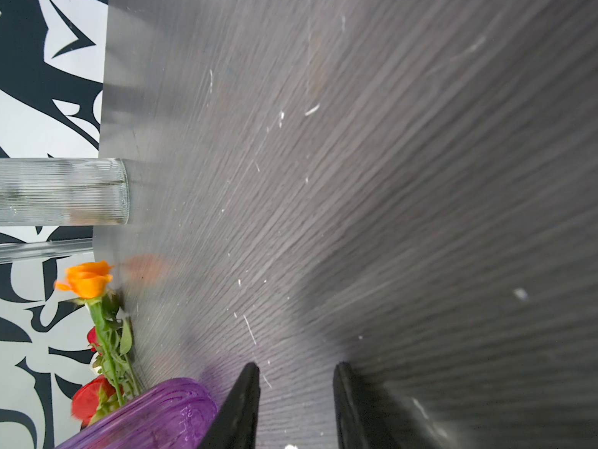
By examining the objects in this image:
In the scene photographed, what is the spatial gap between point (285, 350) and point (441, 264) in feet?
0.27

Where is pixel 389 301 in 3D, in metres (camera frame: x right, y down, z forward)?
(0.028, 0.022, 0.079)

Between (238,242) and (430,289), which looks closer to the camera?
(430,289)

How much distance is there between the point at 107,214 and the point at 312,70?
360mm

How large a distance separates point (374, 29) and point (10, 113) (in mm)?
628

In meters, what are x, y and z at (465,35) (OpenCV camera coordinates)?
(0.039, -0.041, 0.060)

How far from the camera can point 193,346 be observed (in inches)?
8.41

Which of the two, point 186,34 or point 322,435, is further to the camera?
point 186,34

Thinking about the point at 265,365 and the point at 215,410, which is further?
the point at 215,410

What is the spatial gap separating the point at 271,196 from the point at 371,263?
56 mm

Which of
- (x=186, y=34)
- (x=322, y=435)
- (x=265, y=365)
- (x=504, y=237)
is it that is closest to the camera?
(x=504, y=237)

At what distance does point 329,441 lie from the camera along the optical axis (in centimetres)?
10.4

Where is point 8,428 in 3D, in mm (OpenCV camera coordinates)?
(-649, 427, 576)

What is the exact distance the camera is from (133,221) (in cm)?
35.1

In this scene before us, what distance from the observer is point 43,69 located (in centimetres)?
40.2

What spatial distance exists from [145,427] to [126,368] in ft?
0.94

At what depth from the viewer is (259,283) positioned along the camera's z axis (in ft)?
0.43

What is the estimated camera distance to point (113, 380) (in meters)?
0.38

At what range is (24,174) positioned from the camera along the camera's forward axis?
0.30 m

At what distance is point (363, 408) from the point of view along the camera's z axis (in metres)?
0.07

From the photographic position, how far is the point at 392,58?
73 millimetres

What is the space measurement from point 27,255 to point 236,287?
899 mm

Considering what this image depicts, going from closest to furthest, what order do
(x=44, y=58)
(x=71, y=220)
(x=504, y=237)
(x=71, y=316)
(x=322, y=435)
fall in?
1. (x=504, y=237)
2. (x=322, y=435)
3. (x=71, y=220)
4. (x=44, y=58)
5. (x=71, y=316)
